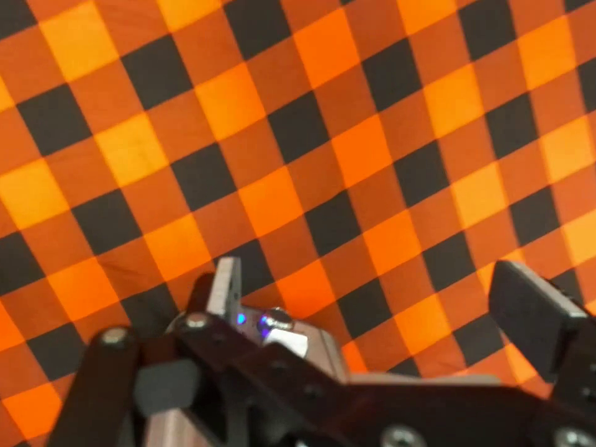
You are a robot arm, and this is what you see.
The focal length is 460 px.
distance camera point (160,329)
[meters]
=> It's 0.383 meters away.
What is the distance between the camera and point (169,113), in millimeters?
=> Somewhere near 346 millimeters.
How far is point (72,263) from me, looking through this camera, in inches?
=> 14.2 inches from the camera.
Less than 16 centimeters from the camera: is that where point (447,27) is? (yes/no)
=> No
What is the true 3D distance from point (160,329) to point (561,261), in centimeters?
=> It's about 36.2 centimeters.
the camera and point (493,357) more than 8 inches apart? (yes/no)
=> Yes
